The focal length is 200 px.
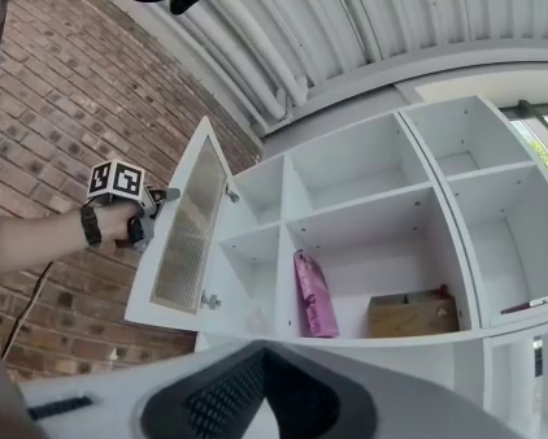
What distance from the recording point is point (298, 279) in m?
0.538

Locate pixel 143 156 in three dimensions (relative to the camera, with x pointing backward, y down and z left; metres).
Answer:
(-0.654, -0.250, 0.486)

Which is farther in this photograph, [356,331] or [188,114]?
[188,114]

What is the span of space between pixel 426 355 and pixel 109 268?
942 millimetres

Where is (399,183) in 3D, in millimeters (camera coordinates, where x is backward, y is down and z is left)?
(-674, -145, -471)

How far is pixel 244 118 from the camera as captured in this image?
139.0 centimetres

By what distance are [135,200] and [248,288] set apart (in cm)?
56.4

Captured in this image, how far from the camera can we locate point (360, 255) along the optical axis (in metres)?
0.605

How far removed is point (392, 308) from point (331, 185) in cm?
58.7

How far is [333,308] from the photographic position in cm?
54.7

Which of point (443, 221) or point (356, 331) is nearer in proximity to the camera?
point (443, 221)

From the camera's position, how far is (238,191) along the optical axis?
2.864 ft

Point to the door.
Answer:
(182,227)

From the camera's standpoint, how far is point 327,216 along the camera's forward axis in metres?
0.511

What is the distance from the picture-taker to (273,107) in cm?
113.9

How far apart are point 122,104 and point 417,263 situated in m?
1.166

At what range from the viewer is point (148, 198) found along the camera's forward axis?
1.117 feet

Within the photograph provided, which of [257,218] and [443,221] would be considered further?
[257,218]
